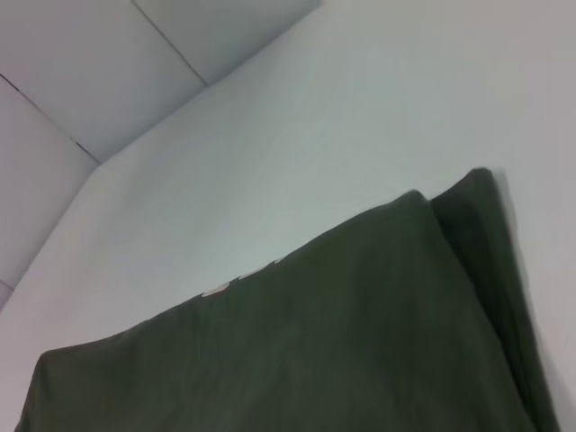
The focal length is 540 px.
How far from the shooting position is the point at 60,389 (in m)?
0.541

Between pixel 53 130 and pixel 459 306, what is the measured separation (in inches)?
45.55

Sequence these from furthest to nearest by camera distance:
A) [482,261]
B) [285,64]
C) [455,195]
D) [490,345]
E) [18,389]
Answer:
[285,64], [18,389], [455,195], [482,261], [490,345]

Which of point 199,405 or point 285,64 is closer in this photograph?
point 199,405

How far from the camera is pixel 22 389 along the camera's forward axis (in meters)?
0.672

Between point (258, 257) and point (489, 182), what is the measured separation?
0.725 feet

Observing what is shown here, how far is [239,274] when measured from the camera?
0.502 m

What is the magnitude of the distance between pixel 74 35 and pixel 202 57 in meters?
0.258

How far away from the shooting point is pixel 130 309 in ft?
2.024

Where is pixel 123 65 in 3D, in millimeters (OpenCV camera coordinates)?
(-337, -306, 1097)

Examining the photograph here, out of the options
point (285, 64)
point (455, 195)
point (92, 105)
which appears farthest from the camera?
point (92, 105)

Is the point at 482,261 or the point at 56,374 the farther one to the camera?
the point at 56,374

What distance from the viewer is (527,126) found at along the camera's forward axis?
0.376 meters

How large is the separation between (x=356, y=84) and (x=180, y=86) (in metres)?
0.581

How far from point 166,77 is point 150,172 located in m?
0.244

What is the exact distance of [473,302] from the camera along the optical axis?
0.984 feet

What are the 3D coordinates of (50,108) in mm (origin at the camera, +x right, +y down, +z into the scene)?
(-534, -243, 1215)

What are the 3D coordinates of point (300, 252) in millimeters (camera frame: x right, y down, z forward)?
(6, 28, 455)

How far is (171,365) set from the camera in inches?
18.29

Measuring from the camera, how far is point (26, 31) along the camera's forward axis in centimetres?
108.5

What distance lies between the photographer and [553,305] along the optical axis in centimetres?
27.4

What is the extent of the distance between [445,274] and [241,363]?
16.7 centimetres
